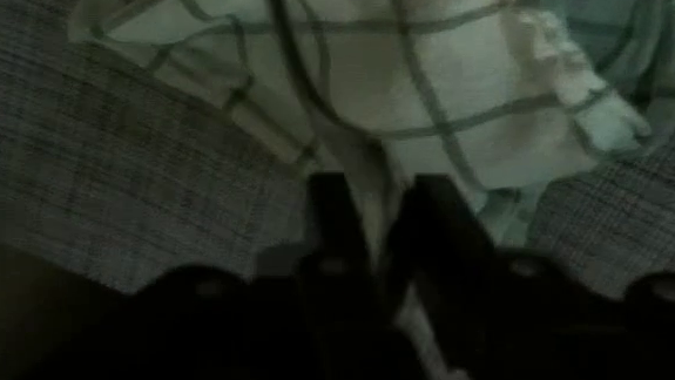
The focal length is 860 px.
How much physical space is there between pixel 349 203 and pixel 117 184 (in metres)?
0.275

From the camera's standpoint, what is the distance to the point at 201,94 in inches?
13.93

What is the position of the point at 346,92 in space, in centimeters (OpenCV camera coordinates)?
(0.3, -3.1, 27.3)

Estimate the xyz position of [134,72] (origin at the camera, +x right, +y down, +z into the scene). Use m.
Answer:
(-0.090, -0.052, 0.373)

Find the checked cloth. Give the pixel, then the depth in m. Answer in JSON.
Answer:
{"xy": [471, 29], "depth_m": 0.236}

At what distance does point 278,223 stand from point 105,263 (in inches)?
4.25

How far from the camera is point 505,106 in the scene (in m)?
0.253

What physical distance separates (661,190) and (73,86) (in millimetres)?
249

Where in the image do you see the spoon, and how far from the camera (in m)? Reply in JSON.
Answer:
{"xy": [302, 79], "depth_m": 0.286}

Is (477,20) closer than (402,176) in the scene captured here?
Yes

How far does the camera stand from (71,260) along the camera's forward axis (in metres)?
0.444

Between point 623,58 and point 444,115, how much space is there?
0.060 metres

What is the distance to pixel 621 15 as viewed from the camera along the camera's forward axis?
263 mm

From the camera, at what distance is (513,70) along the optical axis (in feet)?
0.795

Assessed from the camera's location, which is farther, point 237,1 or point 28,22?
point 28,22

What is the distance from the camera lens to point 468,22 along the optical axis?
0.234 meters

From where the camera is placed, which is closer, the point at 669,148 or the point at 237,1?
the point at 237,1

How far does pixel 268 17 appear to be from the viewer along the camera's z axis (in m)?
0.283

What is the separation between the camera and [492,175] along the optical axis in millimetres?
272

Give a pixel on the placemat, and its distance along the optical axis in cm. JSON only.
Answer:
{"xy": [119, 205], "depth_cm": 41.4}
